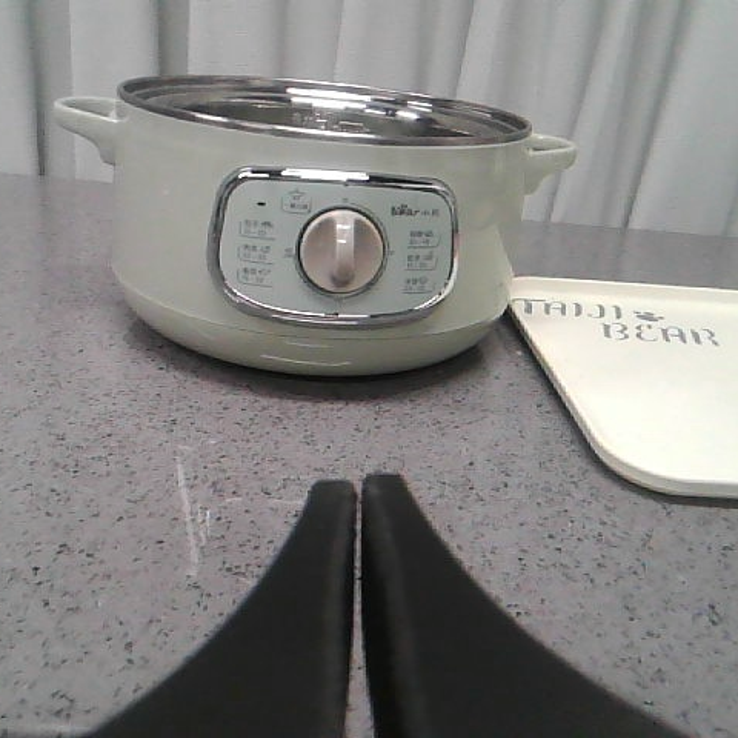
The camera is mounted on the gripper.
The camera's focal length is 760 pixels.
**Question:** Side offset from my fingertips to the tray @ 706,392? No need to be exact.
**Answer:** right: 0.21 m

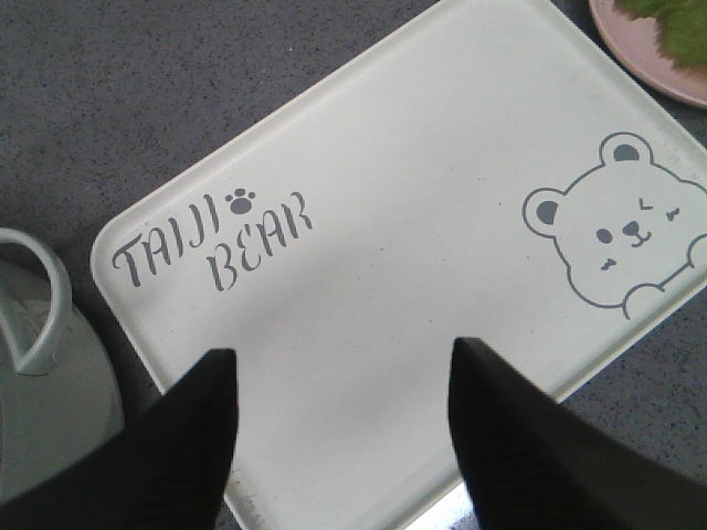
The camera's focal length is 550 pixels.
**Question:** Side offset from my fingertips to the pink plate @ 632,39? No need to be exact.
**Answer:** right: 0.21 m

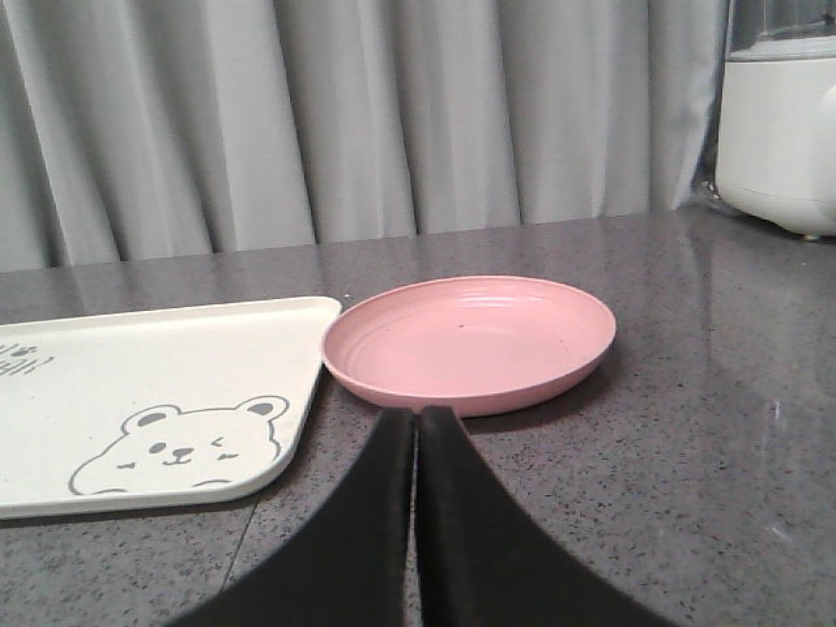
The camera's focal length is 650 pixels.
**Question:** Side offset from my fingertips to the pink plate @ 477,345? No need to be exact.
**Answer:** right: 0.05 m

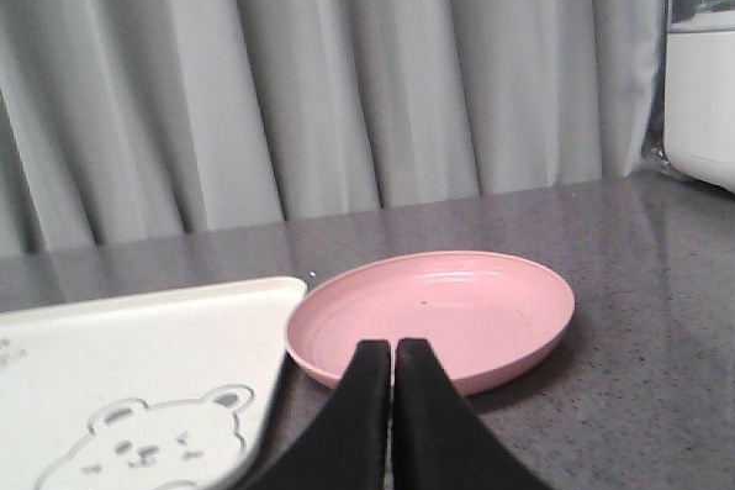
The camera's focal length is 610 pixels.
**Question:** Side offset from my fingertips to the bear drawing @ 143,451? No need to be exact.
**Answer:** left: 0.14 m

